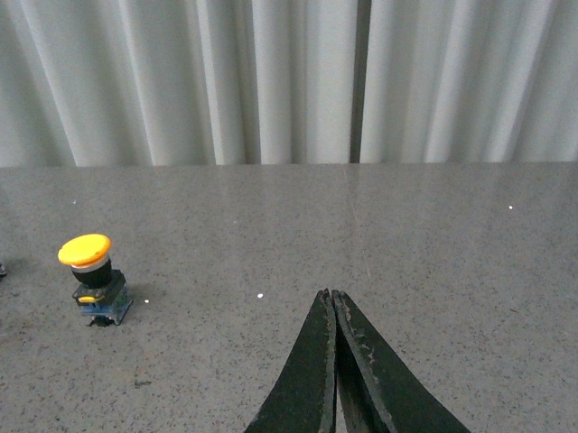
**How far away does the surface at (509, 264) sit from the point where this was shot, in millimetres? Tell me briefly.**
Its depth is about 387 mm.

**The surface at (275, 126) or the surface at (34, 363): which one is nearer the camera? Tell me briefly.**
Looks like the surface at (34, 363).

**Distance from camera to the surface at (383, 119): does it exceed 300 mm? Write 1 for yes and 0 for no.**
1

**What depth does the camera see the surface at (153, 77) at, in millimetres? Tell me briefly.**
I'd say 589 mm.

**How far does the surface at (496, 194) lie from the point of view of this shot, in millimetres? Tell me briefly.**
Depth: 530 mm.

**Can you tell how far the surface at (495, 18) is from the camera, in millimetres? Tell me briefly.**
I'd estimate 551 mm.

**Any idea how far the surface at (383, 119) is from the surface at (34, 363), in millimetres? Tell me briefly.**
Approximately 571 mm.

